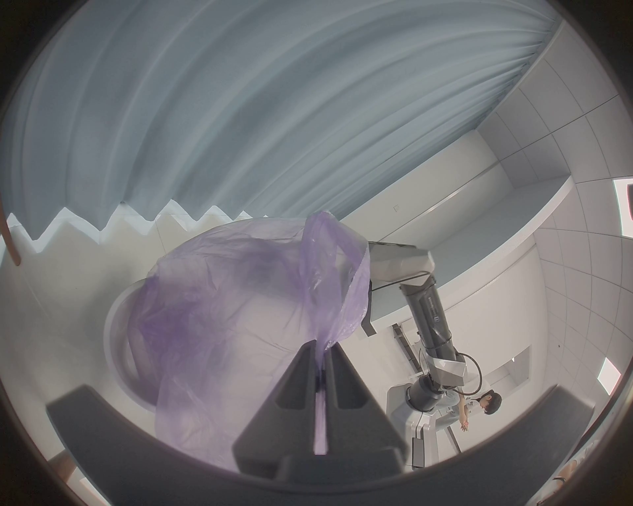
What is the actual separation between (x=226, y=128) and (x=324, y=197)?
91.2cm

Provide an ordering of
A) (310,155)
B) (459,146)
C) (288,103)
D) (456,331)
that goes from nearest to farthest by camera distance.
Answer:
(288,103) < (310,155) < (459,146) < (456,331)

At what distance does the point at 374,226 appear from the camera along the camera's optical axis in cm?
221.2

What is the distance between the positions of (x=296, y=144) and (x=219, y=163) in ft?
0.965

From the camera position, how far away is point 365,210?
2.170m

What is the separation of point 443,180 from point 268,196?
2251 millimetres

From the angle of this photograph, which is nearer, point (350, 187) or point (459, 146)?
point (350, 187)

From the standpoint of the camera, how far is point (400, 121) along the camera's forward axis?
2.410 ft

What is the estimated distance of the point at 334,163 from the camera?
0.860 metres

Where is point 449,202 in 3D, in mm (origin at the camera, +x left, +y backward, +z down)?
(-1785, -1874, -682)

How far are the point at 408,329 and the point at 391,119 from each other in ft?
7.862

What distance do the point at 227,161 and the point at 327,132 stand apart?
1.257 ft

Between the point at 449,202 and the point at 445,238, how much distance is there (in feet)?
1.616

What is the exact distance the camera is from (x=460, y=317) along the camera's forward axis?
6.372 feet

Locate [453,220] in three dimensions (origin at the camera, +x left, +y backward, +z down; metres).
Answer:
(-1.860, -1.919, -0.452)

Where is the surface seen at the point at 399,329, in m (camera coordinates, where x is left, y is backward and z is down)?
(-1.201, -2.201, 1.096)

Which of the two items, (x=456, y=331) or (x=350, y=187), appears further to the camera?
(x=456, y=331)

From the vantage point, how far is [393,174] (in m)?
1.614

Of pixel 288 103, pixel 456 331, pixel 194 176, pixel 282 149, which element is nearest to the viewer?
pixel 288 103

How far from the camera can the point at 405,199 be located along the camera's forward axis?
202.5cm

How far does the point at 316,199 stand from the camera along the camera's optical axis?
1171 millimetres

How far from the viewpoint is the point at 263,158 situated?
0.591 metres

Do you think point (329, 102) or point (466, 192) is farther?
point (466, 192)
